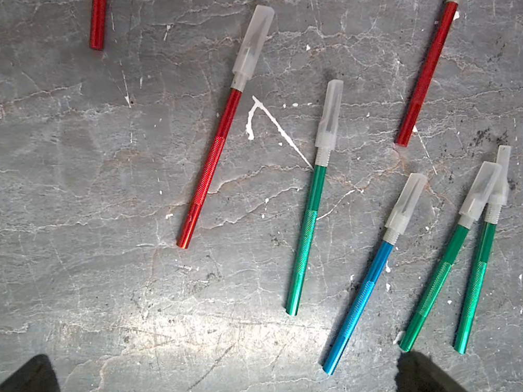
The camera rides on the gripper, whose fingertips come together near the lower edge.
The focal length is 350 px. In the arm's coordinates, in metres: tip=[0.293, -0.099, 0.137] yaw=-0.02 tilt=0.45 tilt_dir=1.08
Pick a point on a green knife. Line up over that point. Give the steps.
Green knife: pixel (329, 119)
Where the gripper would land: (185, 254)
Offset right in the image ≈ 0.089 m
Offset up in the image ≈ 0.077 m
Image right, in the arm's axes = (cos(yaw), sin(yaw)) = (cos(-0.02), sin(-0.02)) = (1.000, -0.020)
Image up, in the arm's axes = (-sin(yaw), cos(yaw)) = (0.020, 1.000)
Move = offset right * image right + offset up * image up = 0.089 * (1.000, -0.020) + 0.077 * (0.020, 1.000) = (0.091, 0.075) m
New position = tip + move = (0.293, -0.099) + (0.091, 0.075) = (0.384, -0.024) m
Length of the move = sqrt(0.091^2 + 0.075^2) = 0.118 m
Lined up already (within 0.02 m)? 0.118 >= 0.02, so no
